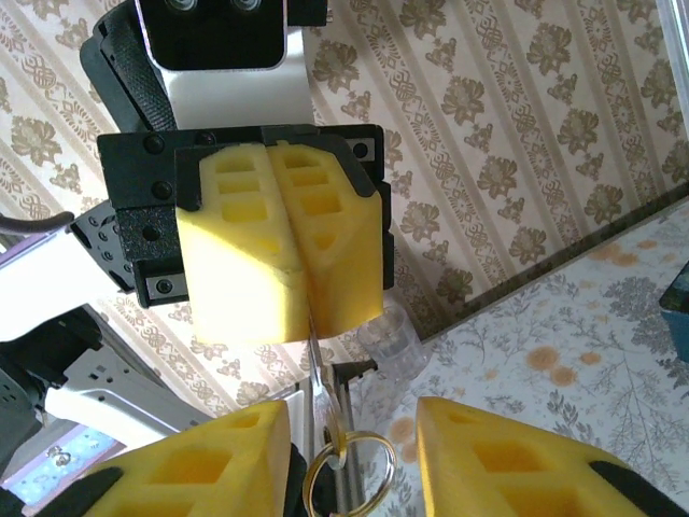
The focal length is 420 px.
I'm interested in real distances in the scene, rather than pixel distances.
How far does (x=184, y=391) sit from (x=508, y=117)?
2.381ft

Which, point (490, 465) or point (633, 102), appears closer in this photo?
point (490, 465)

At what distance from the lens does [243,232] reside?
0.295 feet

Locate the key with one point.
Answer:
[315, 364]

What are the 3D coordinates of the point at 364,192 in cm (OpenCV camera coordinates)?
(0.4, -1.7, 10.9)

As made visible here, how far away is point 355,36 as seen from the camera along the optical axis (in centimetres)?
58.7

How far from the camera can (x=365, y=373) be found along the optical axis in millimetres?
730

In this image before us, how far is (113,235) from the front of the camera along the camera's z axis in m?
0.24

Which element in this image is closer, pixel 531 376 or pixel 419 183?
pixel 531 376

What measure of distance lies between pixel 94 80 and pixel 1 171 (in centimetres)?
54.5

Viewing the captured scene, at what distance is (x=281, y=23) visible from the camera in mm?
132

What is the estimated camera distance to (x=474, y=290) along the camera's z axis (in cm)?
74.5

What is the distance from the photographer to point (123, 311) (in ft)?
2.31

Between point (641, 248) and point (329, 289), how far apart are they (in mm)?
661

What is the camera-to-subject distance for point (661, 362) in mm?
441

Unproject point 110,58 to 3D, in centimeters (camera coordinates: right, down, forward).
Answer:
(-11.5, -9.7, 20.2)

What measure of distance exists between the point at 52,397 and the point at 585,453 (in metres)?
0.44

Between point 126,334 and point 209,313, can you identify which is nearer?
point 209,313
